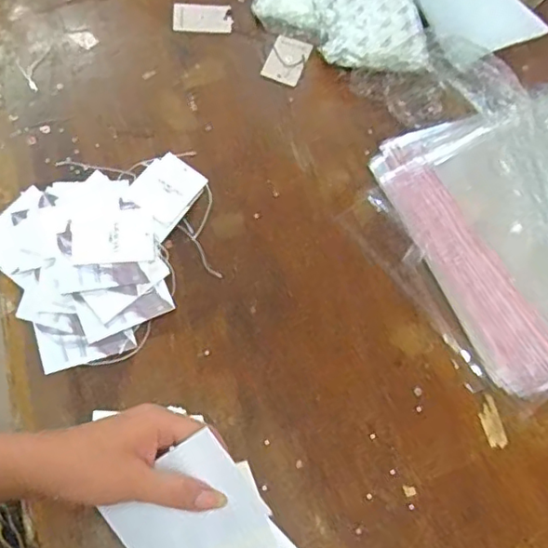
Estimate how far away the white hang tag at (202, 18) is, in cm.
82.3
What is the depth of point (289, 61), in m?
0.80
